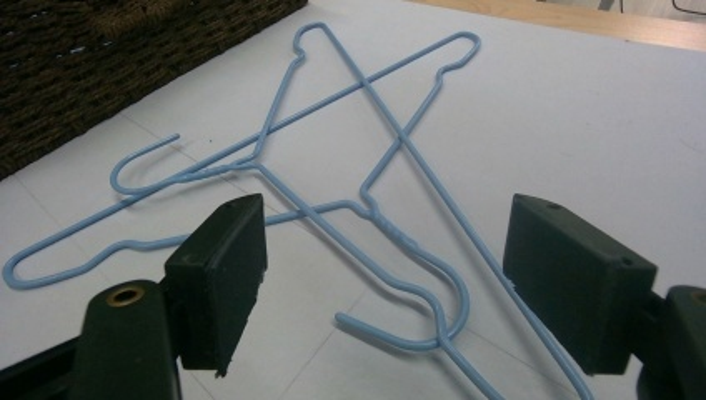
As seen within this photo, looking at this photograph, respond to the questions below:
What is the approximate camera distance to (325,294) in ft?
0.61

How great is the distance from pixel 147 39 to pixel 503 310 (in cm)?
35.1

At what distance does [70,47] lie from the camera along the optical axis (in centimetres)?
27.9

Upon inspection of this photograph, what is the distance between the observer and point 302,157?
25.6 cm

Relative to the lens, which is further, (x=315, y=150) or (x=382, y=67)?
(x=382, y=67)

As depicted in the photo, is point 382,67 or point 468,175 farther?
point 382,67

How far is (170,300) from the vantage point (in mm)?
67

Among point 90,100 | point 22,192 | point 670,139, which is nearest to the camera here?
point 670,139

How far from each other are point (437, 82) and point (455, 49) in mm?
58

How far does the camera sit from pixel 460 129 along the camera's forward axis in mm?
256

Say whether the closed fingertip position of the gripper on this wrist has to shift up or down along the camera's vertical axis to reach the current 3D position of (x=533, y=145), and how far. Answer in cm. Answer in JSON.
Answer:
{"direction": "up", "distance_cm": 4.2}

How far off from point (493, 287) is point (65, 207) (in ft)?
0.93

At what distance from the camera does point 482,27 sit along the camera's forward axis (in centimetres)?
34.6

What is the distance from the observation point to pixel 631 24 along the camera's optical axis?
0.35 metres

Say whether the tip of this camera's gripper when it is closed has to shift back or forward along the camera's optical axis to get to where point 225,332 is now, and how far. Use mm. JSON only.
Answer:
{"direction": "back", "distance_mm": 41}

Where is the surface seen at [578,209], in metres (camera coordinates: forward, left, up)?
(0.201, -0.126, -0.006)

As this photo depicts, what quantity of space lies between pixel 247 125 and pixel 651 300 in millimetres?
273

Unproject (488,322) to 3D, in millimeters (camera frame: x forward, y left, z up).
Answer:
(167, -63, -57)

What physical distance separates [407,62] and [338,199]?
0.16 m

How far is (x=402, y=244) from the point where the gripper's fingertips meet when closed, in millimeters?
91

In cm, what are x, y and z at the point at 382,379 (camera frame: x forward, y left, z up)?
(15.7, -1.3, -7.8)

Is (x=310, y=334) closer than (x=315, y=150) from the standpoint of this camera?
Yes

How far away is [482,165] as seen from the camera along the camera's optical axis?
231 millimetres

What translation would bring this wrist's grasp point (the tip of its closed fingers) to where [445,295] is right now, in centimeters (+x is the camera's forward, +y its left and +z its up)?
(6.5, -3.7, -4.1)

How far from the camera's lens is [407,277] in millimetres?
187

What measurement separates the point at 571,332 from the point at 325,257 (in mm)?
139

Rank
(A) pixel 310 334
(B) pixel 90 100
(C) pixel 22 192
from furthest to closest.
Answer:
(B) pixel 90 100 → (C) pixel 22 192 → (A) pixel 310 334
